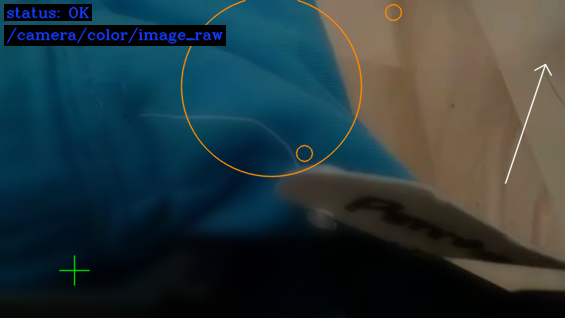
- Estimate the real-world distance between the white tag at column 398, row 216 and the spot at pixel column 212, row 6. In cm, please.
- 7.8 centimeters
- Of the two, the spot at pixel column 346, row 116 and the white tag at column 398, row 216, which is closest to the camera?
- the white tag at column 398, row 216
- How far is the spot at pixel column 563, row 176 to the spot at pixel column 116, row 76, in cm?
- 16.7 centimeters
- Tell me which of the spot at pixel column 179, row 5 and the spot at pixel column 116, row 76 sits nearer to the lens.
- the spot at pixel column 116, row 76
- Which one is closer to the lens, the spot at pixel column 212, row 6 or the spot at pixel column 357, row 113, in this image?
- the spot at pixel column 212, row 6
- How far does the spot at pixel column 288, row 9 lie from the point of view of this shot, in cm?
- 11.3 centimeters
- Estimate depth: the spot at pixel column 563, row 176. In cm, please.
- 15.4 centimeters
